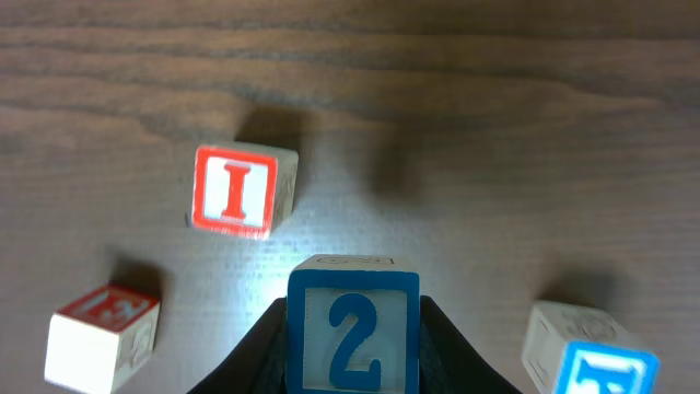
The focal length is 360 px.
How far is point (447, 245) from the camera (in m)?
0.151
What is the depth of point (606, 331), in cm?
13.0
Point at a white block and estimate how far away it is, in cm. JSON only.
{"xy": [353, 304], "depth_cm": 7.8}
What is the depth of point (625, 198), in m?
0.140
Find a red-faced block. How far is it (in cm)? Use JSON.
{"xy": [244, 171], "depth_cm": 12.3}
